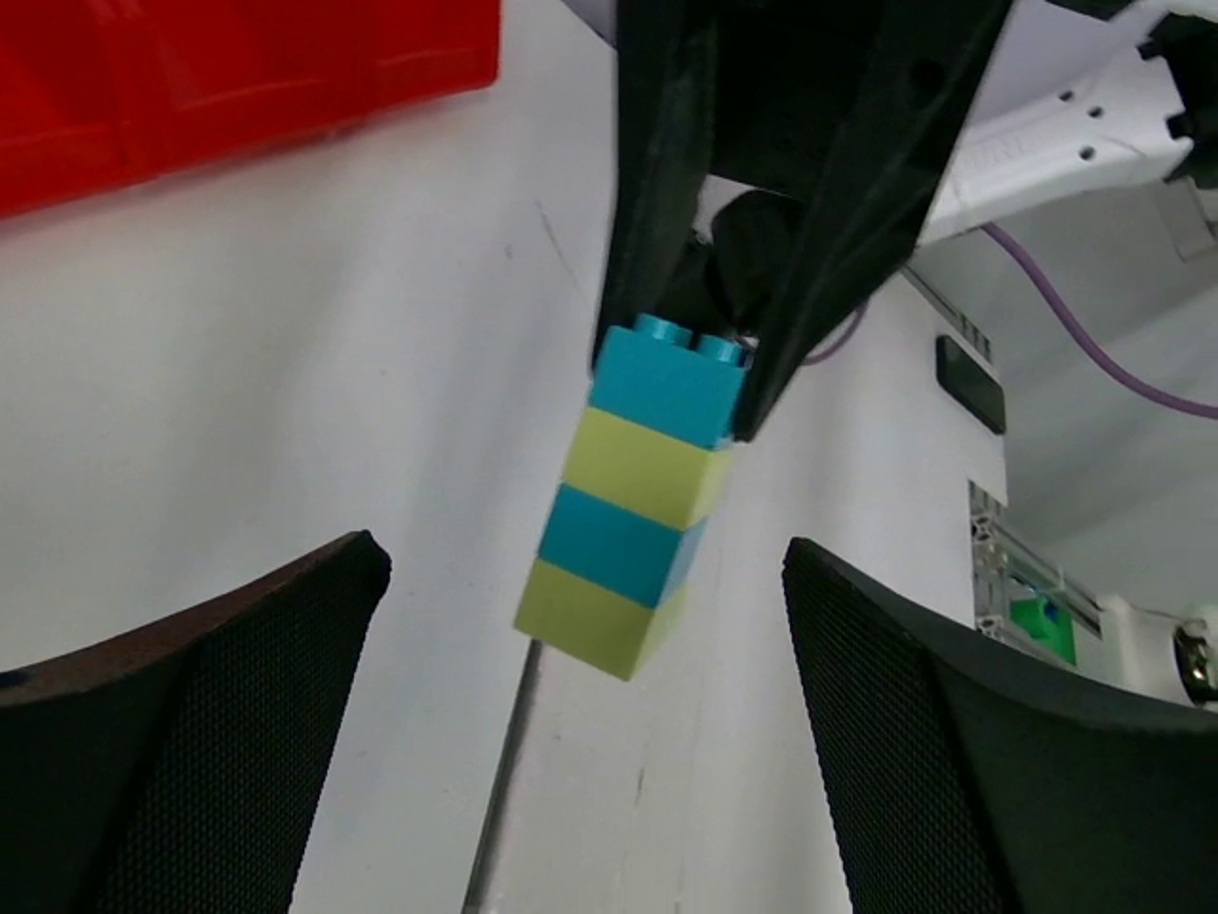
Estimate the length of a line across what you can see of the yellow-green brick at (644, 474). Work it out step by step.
Actual span: about 1.8 cm
Opposite edges: (633, 512), (656, 433)
Apparent span = sqrt((656 - 633)^2 + (512 - 433)^2) = 82 px
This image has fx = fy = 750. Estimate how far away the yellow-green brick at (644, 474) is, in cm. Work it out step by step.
Depth = focal length * actual span / apparent span = 750 * 1.8 / 82 = 16.5 cm
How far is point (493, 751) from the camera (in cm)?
39.7
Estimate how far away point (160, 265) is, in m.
0.36
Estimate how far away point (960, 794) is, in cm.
7.9
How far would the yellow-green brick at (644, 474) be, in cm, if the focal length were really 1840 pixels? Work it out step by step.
Depth = focal length * actual span / apparent span = 1840 * 1.8 / 82 = 40.4 cm
